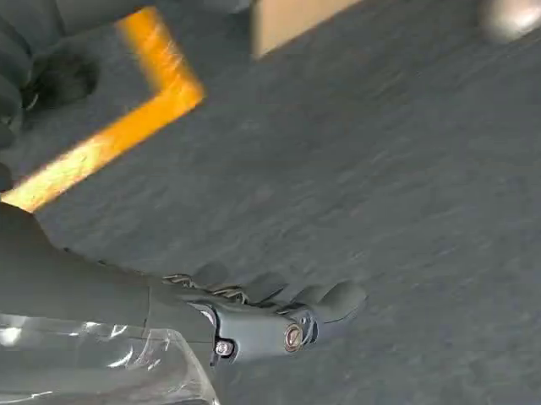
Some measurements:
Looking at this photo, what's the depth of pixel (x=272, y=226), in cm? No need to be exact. 84 cm
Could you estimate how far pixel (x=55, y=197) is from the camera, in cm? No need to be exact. 82 cm
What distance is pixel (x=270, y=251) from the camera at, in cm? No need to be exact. 85 cm
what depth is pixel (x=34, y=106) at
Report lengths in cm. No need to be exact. 80 cm
